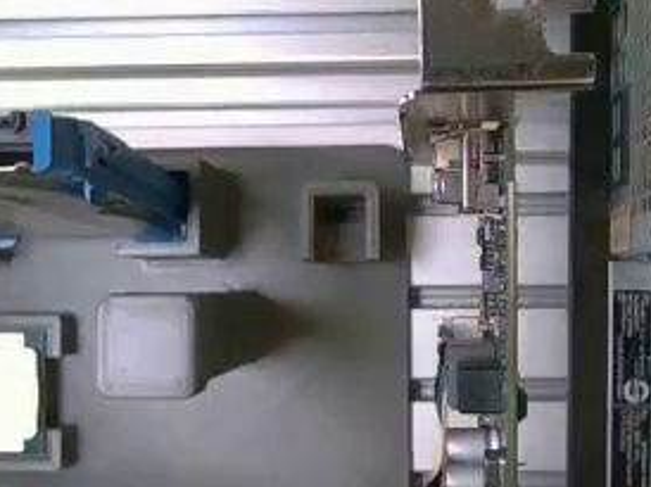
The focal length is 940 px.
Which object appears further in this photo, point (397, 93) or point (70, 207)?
point (397, 93)

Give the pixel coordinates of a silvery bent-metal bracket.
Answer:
(500, 51)

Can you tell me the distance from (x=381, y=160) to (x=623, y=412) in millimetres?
142

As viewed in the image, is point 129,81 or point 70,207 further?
point 129,81

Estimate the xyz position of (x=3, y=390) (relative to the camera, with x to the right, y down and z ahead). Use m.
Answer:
(-0.129, 0.060, 0.384)

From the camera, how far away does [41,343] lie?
1.275 feet

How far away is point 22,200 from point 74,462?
15.1cm

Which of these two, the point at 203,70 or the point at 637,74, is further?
the point at 203,70

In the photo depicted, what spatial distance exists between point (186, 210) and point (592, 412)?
0.585ft

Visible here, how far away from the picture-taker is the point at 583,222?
372mm

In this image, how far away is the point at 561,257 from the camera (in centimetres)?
38.3

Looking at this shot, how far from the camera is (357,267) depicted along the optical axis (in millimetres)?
390

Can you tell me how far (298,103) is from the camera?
1.318 ft

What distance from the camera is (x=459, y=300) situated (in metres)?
0.388

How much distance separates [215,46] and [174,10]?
24mm

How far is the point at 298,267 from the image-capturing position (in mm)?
393

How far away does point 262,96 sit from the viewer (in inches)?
15.89

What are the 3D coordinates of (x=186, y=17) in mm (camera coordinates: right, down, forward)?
(-59, -97, 410)
